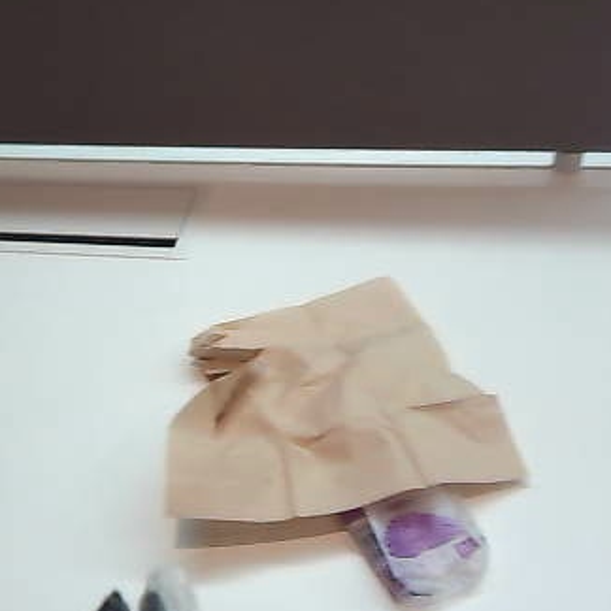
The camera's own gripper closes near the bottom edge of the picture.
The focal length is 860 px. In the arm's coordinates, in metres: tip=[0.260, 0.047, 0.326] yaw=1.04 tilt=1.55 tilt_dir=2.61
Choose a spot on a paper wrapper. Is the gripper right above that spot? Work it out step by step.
Paper wrapper: pixel (332, 410)
Spot straight below the gripper: below the image
Error right in the image: about 0.043 m
Error up in the image: about 0.313 m
Image right, in the arm's axes = (cos(yaw), sin(yaw)) = (cos(1.04), sin(1.04)) = (0.506, 0.862)
Image up, in the arm's axes = (-sin(yaw), cos(yaw)) = (-0.862, 0.506)
Move = error right * image right + error up * image up = 0.043 * (0.506, 0.862) + 0.313 * (-0.862, 0.506) = (-0.248, 0.195) m
Target = tip + move = (0.260, 0.047) + (-0.248, 0.195) = (0.012, 0.242) m
Length of the move = sqrt((-0.248)^2 + 0.195^2) = 0.315 m
Lined up (within 0.02 m)? 0.315 >= 0.02, so no
